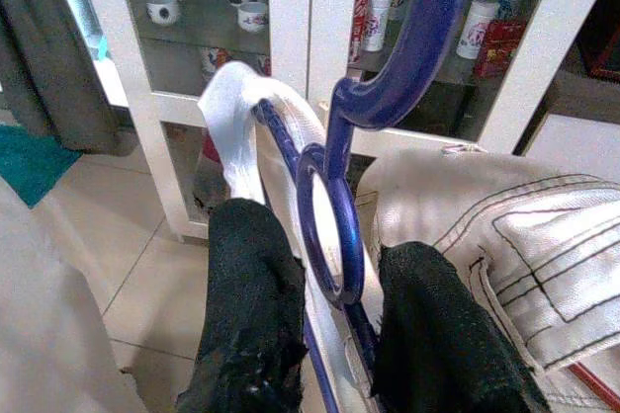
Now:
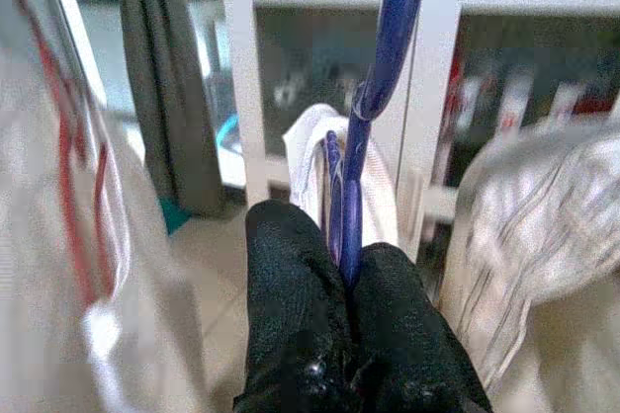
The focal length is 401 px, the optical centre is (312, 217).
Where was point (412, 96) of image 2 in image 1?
[315, 19]
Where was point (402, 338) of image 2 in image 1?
on the gripper
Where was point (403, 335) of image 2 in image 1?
on the gripper
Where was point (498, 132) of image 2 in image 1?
hidden
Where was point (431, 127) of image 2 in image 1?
[339, 57]
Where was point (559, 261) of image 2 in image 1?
hidden
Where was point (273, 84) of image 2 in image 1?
out of view
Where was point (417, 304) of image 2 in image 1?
on the gripper
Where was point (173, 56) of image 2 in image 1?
out of view
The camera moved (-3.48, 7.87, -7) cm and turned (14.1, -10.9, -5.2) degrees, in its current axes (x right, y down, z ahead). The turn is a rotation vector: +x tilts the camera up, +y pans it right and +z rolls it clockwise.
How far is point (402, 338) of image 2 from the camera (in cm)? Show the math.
Same point in image 1: it moves with the camera, so can't triangulate
Depth ≈ 6.3 cm
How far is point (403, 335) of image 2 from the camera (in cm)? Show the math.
Same point in image 1: it moves with the camera, so can't triangulate
Depth ≈ 6.3 cm
